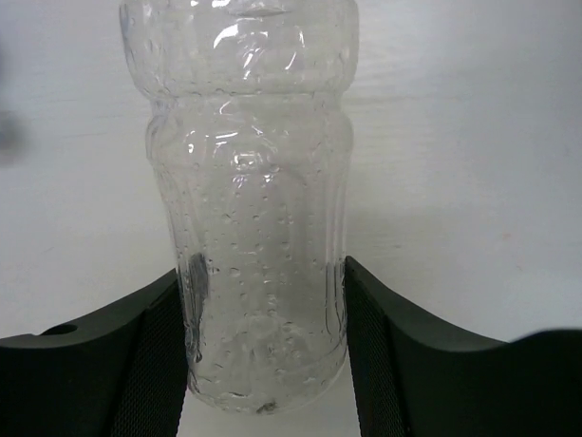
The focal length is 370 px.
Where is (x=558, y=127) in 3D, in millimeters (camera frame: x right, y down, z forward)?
(154, -52, 213)

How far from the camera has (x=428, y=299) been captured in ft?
0.78

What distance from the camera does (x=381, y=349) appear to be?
82 millimetres

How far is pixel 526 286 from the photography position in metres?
0.23

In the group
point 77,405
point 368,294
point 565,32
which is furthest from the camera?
point 565,32

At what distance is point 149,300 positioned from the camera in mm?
96

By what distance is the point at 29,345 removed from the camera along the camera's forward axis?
2.37 inches

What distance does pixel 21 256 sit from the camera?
25.4 cm

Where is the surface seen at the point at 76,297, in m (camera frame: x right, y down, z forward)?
(-0.150, 0.055, 0.257)

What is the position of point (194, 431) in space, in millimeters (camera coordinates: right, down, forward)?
(-71, 157, 269)

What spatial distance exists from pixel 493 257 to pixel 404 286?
0.06 m

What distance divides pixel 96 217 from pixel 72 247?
29 mm

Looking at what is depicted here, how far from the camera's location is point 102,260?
0.25 meters

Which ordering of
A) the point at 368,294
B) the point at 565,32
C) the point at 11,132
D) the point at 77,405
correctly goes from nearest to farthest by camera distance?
1. the point at 77,405
2. the point at 368,294
3. the point at 565,32
4. the point at 11,132

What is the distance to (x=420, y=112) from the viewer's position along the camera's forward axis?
216 millimetres

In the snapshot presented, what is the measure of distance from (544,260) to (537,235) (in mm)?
17

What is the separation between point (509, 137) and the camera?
0.708ft

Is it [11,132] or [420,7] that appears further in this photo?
[11,132]

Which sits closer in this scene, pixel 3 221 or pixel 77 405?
pixel 77 405

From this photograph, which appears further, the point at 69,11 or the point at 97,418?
the point at 69,11

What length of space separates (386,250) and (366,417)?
14.5cm

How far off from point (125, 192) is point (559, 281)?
280 millimetres

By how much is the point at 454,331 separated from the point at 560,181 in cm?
19.4
